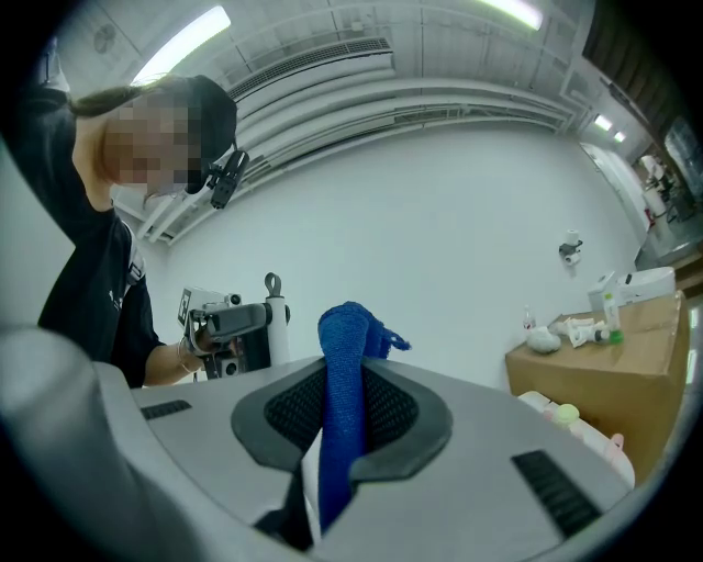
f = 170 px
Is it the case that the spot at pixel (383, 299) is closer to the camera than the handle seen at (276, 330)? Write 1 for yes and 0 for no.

0

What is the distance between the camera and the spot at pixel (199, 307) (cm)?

roughly 18.0 cm

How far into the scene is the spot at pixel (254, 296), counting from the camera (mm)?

roughly 1126 mm

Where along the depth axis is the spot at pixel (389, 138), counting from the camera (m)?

roughly 1.305 m

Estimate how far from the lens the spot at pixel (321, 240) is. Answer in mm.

roughly 1128 mm

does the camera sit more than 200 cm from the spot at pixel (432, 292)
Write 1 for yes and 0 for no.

0

